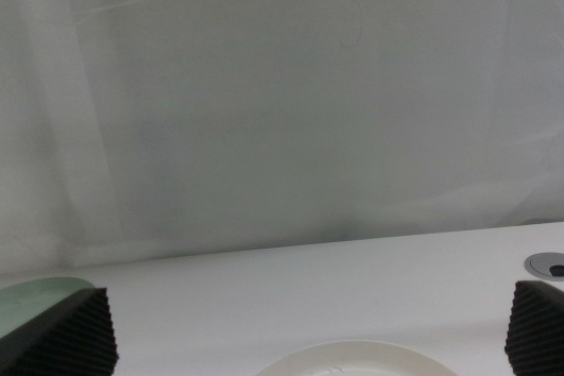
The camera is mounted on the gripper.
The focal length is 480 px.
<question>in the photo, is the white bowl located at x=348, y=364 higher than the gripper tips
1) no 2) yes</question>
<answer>1</answer>
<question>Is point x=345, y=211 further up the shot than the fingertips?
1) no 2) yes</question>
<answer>2</answer>
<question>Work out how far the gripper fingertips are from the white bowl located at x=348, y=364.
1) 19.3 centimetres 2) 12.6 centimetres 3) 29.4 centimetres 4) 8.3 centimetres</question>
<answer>3</answer>
